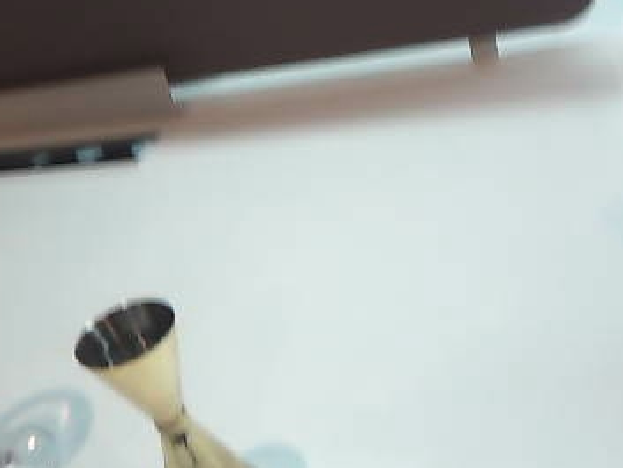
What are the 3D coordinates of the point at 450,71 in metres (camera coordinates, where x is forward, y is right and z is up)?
(0.738, 0.127, 0.148)

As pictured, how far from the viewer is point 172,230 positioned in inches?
25.31

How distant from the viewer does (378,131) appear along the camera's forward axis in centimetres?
68.2

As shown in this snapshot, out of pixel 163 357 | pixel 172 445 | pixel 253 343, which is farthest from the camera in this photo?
pixel 253 343

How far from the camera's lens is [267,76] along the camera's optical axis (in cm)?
86.5

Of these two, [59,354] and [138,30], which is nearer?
[59,354]

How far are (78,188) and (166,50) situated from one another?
177 mm

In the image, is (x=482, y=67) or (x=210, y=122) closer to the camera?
(x=482, y=67)

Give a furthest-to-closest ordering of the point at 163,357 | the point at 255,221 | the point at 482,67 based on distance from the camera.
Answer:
the point at 482,67, the point at 255,221, the point at 163,357

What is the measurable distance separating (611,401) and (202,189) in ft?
1.326

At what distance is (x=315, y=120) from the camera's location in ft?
2.415

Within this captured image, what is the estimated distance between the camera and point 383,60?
80.5cm

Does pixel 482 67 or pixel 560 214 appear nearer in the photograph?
pixel 560 214

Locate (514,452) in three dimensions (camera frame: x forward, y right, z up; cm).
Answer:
(37.2, 9.3, -10.1)

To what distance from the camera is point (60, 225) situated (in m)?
0.713

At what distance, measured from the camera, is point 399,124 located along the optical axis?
680 millimetres

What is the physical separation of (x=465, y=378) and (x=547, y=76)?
346 mm

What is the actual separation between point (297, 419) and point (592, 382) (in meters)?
0.151

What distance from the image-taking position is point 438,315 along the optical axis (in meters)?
0.466

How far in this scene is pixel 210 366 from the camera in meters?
0.488

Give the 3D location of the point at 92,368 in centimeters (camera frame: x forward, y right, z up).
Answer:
(31.7, -8.7, -5.4)

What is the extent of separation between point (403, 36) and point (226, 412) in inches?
16.84

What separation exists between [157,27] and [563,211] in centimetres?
48.0
